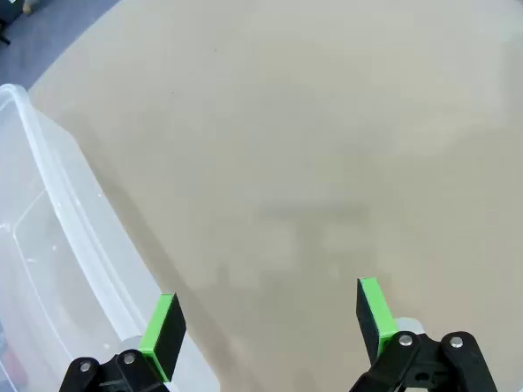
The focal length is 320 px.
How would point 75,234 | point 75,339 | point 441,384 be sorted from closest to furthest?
point 441,384
point 75,234
point 75,339

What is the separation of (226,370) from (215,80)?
0.831ft

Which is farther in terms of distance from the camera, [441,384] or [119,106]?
[119,106]

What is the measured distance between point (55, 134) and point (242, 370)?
0.818ft

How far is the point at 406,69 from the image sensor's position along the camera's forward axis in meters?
0.250

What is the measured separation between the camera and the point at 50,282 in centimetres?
27.7

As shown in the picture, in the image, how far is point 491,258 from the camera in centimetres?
21.8

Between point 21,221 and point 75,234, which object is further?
point 21,221

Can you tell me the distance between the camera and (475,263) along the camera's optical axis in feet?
0.722

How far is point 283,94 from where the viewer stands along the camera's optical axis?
26.4 cm

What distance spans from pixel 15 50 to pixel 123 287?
6.797 ft

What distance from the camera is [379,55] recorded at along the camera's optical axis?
0.256 meters

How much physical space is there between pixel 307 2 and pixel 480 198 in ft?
0.796

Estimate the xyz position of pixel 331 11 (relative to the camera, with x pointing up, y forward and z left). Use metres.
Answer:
(0.179, 0.269, -0.067)

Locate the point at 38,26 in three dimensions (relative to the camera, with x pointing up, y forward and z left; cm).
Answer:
(101.1, 136.4, 131.0)

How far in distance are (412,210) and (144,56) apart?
29.1 centimetres

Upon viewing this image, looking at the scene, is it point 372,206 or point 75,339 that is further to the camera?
point 75,339

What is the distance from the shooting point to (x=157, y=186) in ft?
0.888

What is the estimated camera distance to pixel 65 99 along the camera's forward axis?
304mm

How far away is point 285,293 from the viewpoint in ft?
0.793

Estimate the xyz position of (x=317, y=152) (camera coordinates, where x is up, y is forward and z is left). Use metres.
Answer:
(0.034, 0.253, -0.044)

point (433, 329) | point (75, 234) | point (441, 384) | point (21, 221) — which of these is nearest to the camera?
point (441, 384)

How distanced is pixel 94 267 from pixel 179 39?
0.777 feet
